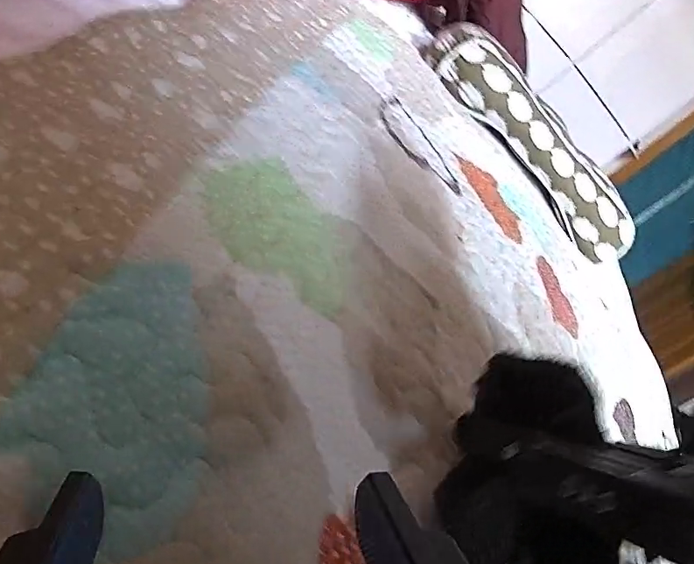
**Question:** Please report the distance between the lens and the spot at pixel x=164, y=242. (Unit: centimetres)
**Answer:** 17.9

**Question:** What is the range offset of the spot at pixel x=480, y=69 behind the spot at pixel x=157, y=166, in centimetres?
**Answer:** 49.6

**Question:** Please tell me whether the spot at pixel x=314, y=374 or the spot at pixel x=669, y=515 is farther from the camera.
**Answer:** spot at pixel x=314, y=374

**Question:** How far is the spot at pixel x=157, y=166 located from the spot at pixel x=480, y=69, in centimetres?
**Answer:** 61.7

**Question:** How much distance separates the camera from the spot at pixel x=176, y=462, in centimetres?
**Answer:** 13.9

